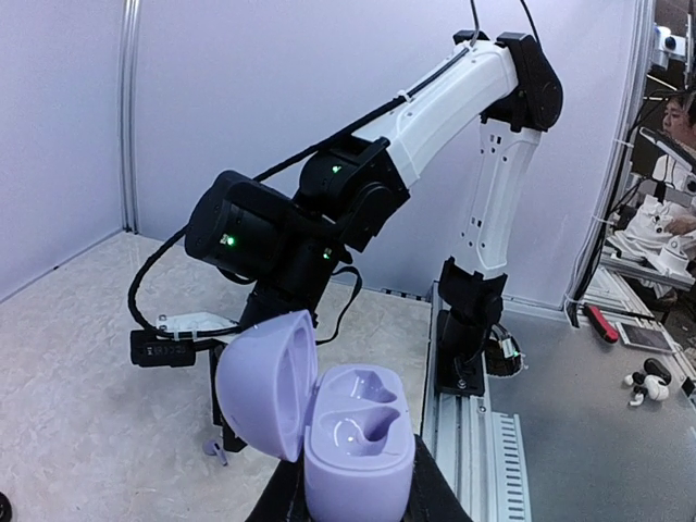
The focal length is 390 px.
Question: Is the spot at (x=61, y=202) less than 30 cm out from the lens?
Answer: No.

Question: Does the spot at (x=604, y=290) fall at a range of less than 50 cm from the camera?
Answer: No.

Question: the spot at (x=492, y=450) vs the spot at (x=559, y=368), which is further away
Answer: The spot at (x=559, y=368).

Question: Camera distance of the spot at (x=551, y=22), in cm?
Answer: 51.1 cm.

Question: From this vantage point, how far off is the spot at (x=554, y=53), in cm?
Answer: 53.4 cm.

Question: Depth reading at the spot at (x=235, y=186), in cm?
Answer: 25.5 cm.

